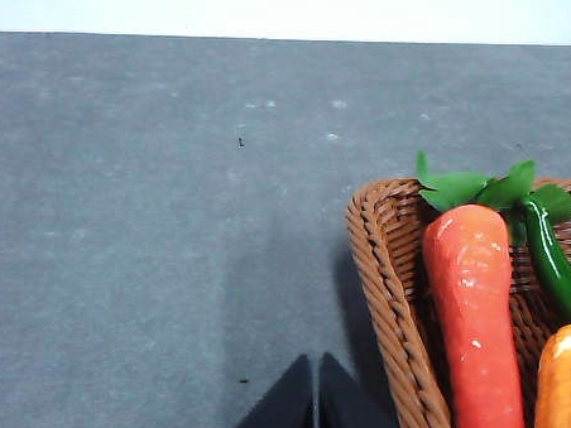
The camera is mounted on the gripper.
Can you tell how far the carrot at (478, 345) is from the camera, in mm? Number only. 231
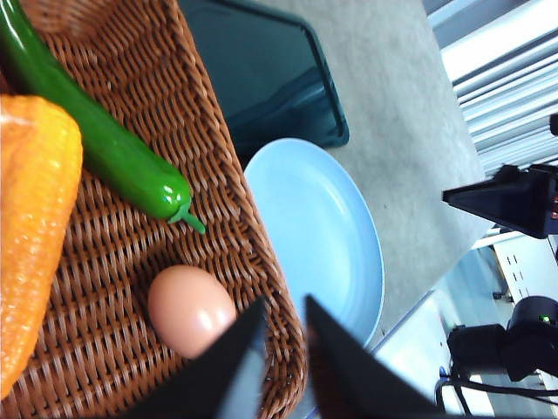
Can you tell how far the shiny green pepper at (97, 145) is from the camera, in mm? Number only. 219
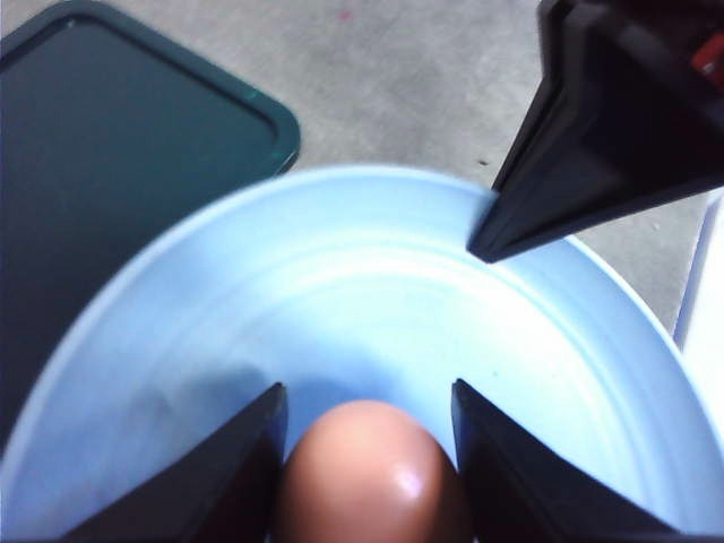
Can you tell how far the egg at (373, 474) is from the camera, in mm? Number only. 96
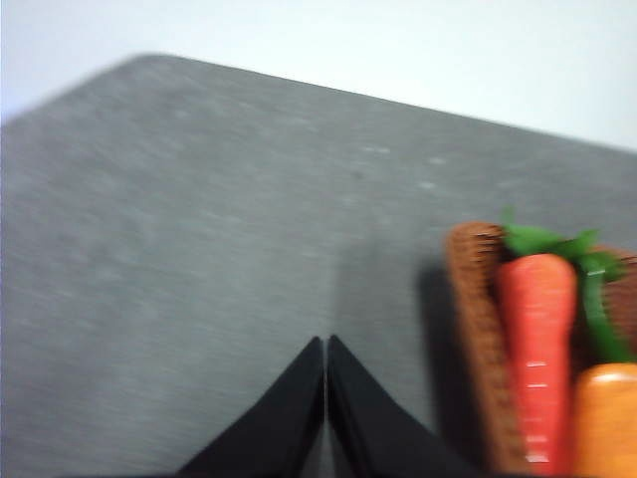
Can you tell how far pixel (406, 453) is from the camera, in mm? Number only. 73
